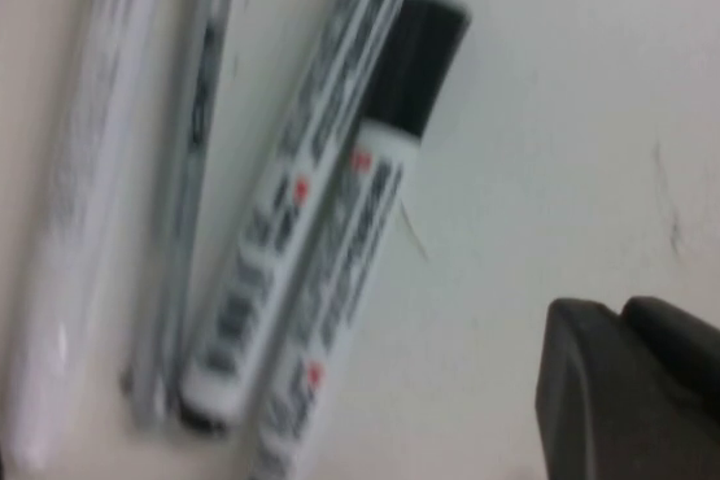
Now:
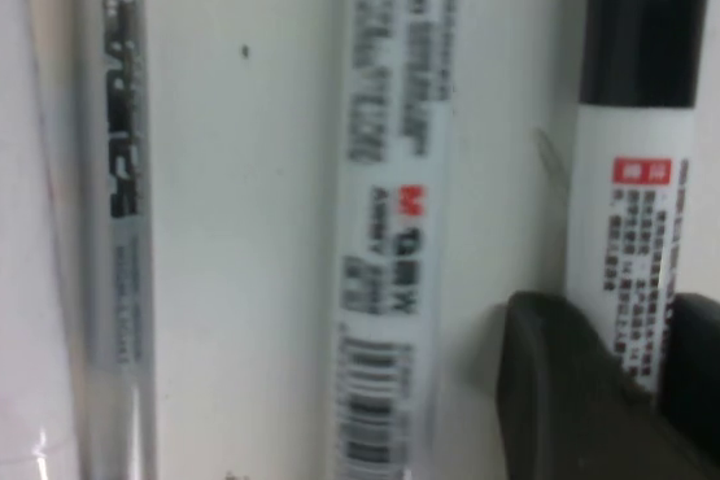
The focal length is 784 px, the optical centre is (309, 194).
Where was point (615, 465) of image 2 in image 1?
on the gripper
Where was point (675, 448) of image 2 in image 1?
on the gripper
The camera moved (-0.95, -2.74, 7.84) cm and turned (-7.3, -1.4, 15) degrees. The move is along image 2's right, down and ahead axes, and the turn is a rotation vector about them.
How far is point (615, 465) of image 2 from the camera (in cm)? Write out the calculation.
Match in image 1: it moves with the camera, so can't triangulate
Depth by eye ~ 6.5 cm
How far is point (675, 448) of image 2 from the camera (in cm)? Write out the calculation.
Match in image 1: it moves with the camera, so can't triangulate
Depth by eye ~ 7.0 cm
